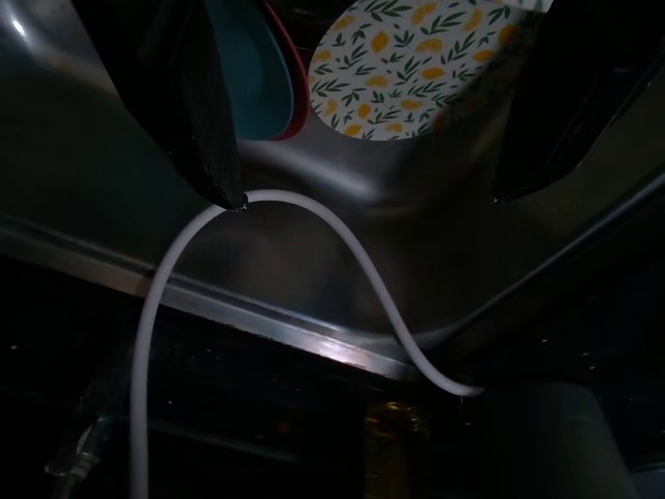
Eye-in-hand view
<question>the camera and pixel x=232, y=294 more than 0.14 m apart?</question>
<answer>Yep</answer>
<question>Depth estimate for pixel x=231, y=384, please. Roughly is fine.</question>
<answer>0.31 m</answer>
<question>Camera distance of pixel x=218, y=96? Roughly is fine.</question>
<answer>0.09 m</answer>
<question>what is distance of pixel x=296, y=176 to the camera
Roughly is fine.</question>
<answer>0.39 m</answer>
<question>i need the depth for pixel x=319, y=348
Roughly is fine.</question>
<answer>0.31 m</answer>
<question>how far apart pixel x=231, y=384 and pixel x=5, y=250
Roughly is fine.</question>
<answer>0.17 m</answer>
